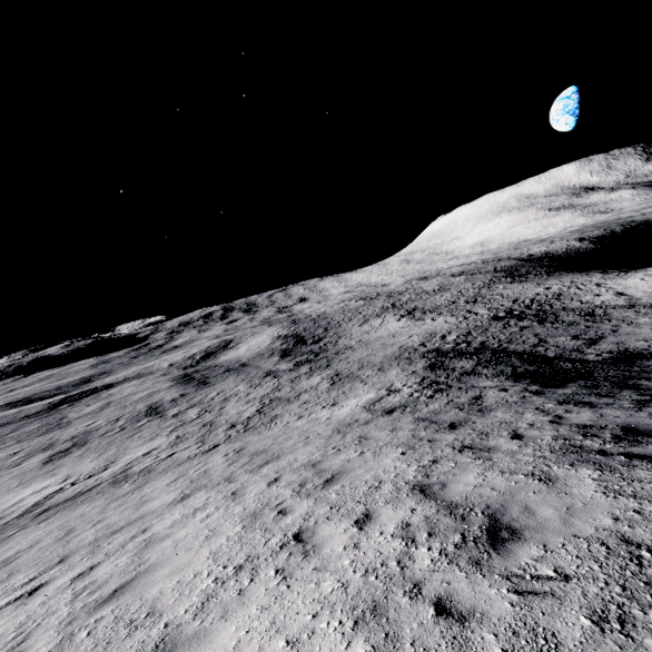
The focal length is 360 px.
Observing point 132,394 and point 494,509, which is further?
point 132,394

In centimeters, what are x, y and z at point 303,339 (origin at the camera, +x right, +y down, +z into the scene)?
(-367, 226, 5643)

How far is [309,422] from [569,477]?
12339mm

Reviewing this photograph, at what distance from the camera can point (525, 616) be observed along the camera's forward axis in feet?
9.85

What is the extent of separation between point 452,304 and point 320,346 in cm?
2141

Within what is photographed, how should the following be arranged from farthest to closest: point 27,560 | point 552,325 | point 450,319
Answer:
1. point 450,319
2. point 552,325
3. point 27,560

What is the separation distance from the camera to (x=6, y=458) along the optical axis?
29.2 m

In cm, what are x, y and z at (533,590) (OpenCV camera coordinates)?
(184, 235, 327)

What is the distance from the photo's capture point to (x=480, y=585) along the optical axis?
349cm

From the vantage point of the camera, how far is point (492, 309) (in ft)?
141

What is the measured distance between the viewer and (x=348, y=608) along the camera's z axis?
12.1 feet

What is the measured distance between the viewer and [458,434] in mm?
9056

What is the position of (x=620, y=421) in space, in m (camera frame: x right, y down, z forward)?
(5.88, 1.91, 7.32)

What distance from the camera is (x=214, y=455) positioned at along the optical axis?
15.1m

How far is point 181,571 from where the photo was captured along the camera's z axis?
571cm

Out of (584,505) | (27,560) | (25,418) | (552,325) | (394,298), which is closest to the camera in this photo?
(584,505)

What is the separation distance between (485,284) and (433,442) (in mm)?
60924

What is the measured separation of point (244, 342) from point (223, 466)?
195ft

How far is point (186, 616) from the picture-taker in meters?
4.46

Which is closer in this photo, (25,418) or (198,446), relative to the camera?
(198,446)

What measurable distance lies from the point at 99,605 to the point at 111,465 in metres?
16.3

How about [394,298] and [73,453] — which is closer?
[73,453]

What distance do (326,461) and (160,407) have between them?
29.2 meters
